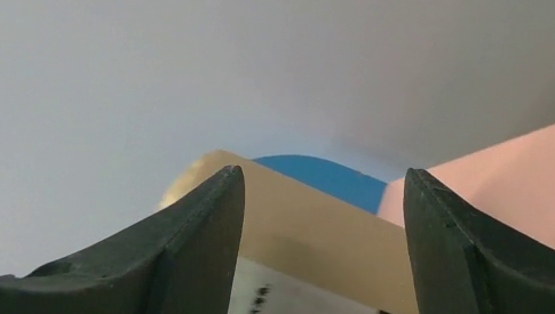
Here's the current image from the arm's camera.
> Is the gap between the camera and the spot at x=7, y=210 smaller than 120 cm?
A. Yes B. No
A
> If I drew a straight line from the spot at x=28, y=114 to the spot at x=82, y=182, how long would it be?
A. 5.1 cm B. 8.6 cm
B
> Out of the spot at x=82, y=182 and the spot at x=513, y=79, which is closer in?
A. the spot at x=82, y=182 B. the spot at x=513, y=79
B
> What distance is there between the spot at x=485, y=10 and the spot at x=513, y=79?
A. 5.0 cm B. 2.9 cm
A
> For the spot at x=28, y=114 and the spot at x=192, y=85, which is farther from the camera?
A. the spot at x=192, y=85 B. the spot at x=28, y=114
B
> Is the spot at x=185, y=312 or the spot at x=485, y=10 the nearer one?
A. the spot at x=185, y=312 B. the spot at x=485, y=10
A
